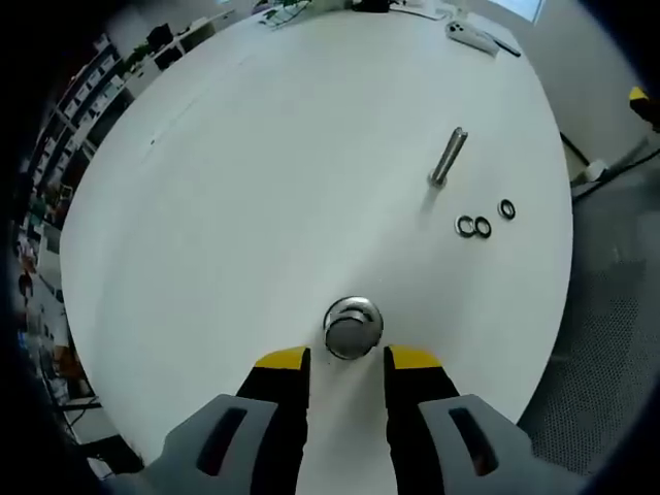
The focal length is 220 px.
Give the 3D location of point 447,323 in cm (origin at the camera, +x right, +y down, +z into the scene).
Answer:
(7.5, 5.1, 13.8)

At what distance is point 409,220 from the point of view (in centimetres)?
16.0

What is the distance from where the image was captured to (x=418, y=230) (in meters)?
0.16

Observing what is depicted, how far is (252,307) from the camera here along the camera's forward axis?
0.15m

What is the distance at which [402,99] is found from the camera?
198 millimetres

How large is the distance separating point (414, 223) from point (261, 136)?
6.85 inches

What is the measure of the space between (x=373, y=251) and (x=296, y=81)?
9.79 inches

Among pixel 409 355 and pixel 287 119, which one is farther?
pixel 287 119

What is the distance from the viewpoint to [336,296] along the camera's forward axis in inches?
5.86

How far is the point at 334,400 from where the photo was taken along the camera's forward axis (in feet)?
0.42

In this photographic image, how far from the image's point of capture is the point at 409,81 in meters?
0.21

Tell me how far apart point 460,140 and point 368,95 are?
0.486ft

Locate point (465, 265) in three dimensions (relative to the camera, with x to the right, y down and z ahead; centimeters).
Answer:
(9.3, 1.1, 14.8)

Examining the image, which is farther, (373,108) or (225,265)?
(373,108)

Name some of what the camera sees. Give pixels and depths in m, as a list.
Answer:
- short metal cylinder (353, 327): 0.079 m
- threaded stud (448, 157): 0.131 m
- white table (258, 186): 0.177 m

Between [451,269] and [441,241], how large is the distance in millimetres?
22

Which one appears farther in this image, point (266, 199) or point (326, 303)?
point (266, 199)

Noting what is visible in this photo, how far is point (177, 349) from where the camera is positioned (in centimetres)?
14.3
